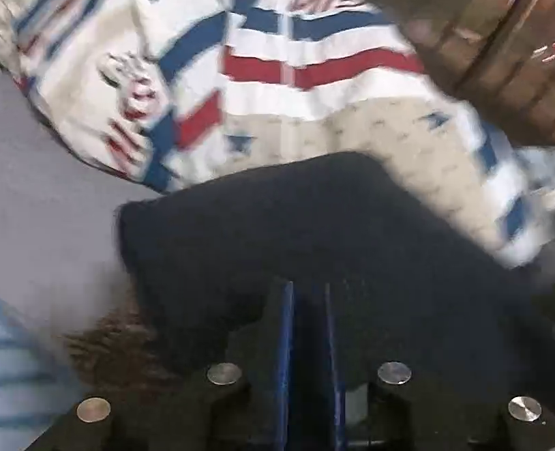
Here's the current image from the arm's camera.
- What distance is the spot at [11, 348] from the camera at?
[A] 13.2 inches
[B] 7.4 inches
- [A] 13.2 inches
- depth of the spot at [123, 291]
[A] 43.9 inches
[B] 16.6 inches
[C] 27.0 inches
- [B] 16.6 inches
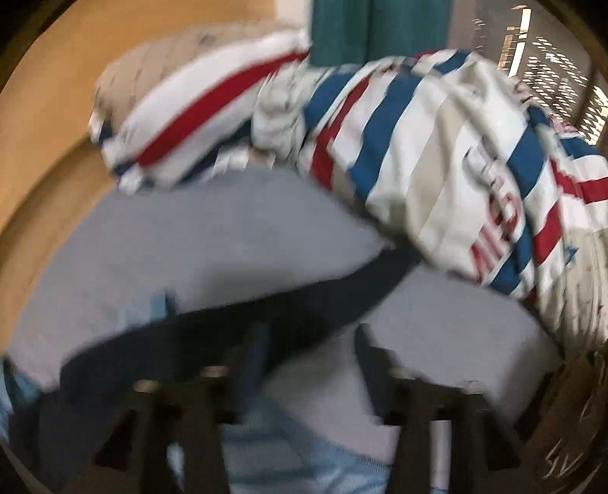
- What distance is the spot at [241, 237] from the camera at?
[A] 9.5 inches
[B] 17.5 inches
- [A] 9.5 inches
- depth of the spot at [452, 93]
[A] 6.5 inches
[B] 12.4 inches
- [A] 6.5 inches
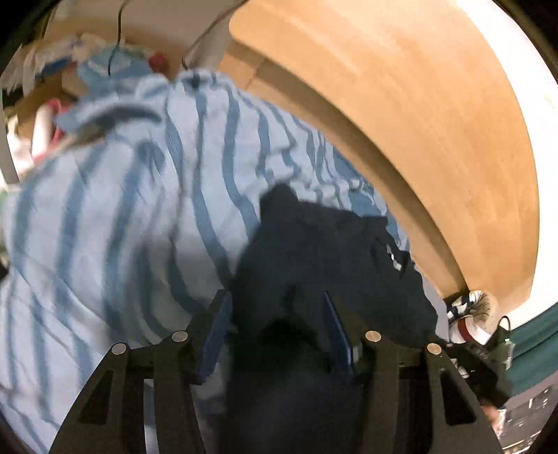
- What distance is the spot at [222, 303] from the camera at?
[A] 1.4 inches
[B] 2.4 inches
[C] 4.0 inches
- [C] 4.0 inches
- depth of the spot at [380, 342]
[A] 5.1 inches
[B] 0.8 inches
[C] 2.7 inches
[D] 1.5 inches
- [C] 2.7 inches
